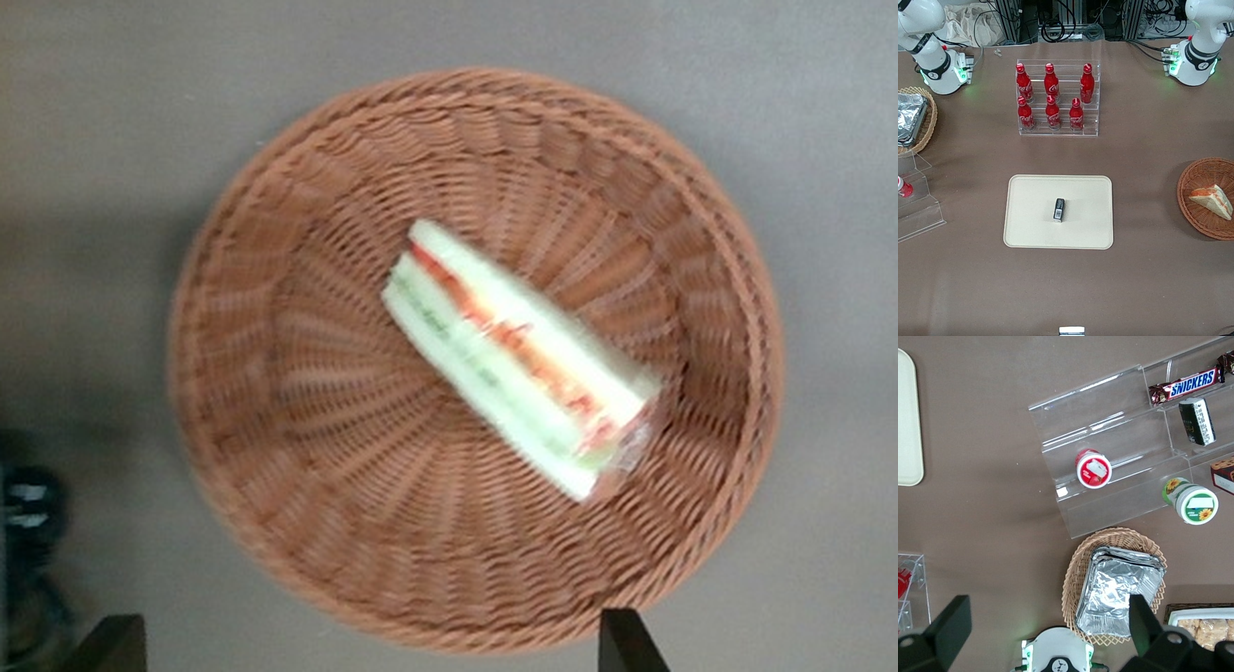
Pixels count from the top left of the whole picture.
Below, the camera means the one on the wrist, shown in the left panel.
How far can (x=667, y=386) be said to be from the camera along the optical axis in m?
0.410

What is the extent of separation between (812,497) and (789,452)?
0.031 metres

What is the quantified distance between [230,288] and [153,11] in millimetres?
148

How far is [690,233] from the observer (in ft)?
1.183

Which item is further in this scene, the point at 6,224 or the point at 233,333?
the point at 6,224

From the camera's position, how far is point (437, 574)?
0.437 m

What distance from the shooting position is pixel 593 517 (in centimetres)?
43.7

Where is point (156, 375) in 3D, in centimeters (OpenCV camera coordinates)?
(-16.3, 2.2, 44.9)

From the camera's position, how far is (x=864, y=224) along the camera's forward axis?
0.397 m

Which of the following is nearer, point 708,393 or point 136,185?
point 708,393

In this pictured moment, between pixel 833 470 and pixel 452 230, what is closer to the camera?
pixel 452 230

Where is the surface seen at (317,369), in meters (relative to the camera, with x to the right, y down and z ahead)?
(-0.069, 0.017, 0.422)

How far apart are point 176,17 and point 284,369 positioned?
0.615 ft

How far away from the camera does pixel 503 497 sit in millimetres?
437

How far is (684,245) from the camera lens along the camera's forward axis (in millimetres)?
370

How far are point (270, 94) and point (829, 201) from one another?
29.3cm

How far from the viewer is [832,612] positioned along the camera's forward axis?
457mm
